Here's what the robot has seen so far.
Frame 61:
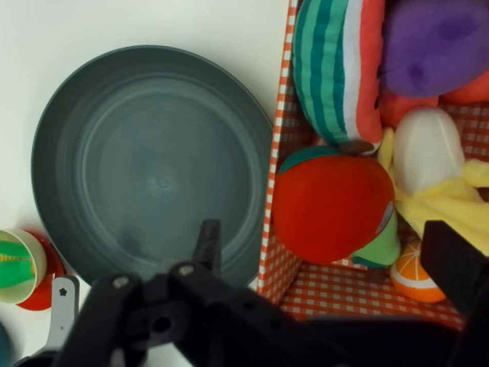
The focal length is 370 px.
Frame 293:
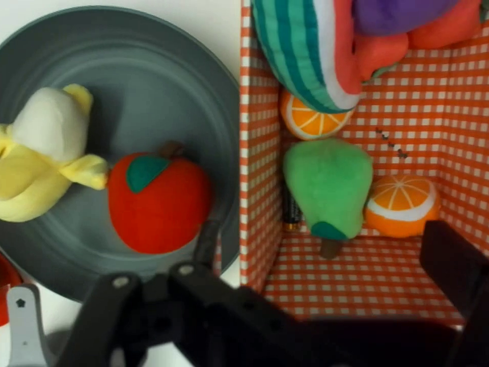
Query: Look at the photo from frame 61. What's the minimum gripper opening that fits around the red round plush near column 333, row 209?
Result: 8 centimeters
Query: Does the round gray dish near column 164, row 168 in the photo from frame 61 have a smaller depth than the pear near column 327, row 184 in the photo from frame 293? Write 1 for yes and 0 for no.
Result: 0
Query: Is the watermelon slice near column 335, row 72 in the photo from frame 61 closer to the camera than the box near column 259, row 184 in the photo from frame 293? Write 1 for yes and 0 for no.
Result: 1
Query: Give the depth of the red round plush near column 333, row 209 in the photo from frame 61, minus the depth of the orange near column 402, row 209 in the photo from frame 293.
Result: -5 centimeters
